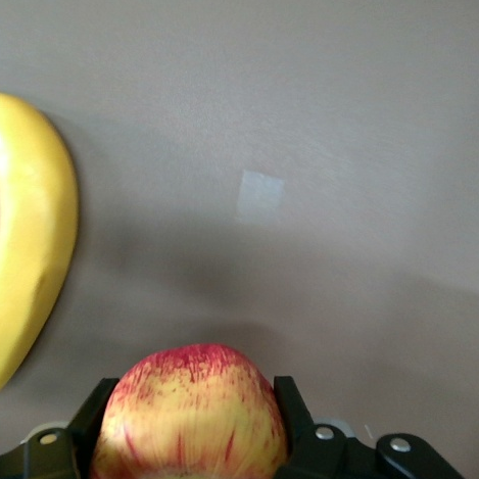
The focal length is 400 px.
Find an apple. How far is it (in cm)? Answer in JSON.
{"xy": [189, 410], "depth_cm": 11.9}
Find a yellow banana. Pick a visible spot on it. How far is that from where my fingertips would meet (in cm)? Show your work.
Where the fingertips would meet: at (197, 395), depth ≈ 16.4 cm
Yellow banana: at (11, 241), depth ≈ 20.8 cm
Ahead = object depth - fingertip depth = 20.8 - 16.4 = 4.4 cm
Right of the fingertips ≈ -10.1 cm
Down from the fingertips ≈ -6.4 cm
Total distance = √(ahead² + right² + down²) = √(4.4² + (-10.1)² + (-6.4)²) = 12.7 cm
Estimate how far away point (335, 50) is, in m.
0.225
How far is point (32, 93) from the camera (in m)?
0.235
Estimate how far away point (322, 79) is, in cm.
22.7
